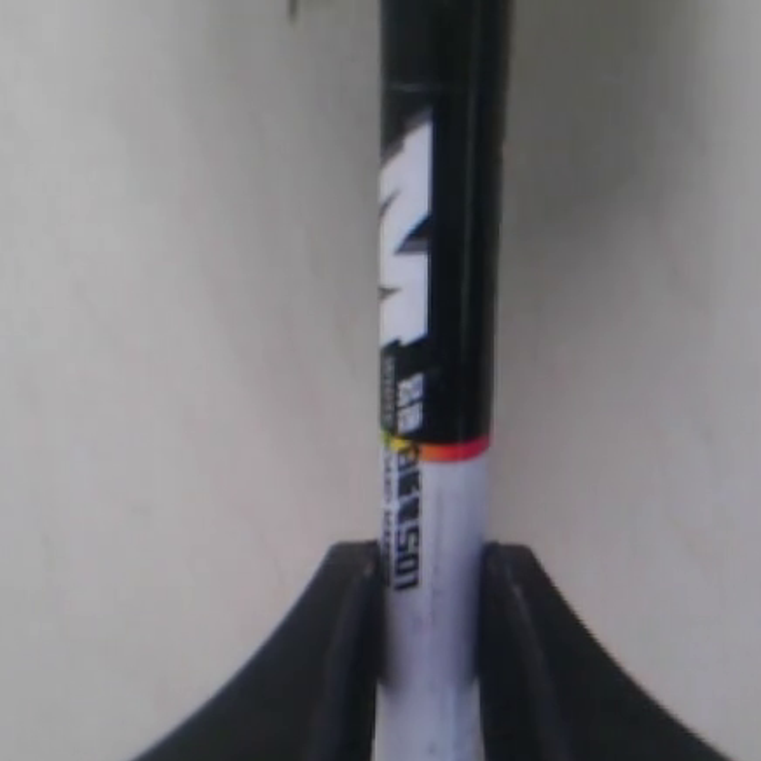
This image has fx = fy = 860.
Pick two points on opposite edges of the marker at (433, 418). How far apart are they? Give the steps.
Physical size ≈ 1.3 cm
Opposite edges: (380, 418), (489, 419)
Size in the image = √((489 - 380)² + (419 - 418)²) = 109 px
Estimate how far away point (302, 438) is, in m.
0.138
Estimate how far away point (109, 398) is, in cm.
13.7
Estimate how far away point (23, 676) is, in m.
0.148
